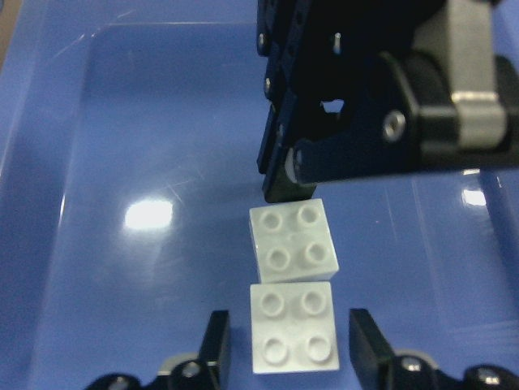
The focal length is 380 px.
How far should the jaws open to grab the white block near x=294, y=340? Probably around 1.2 in.
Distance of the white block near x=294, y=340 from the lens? It's about 5.5 in away.
